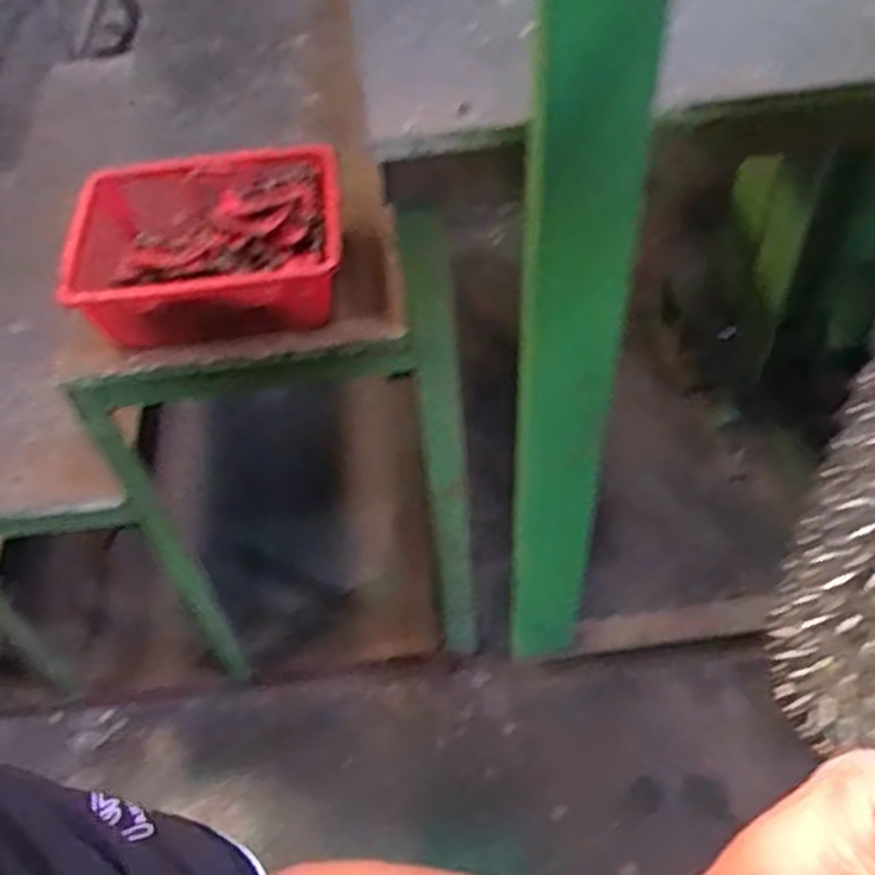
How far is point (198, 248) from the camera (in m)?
0.928
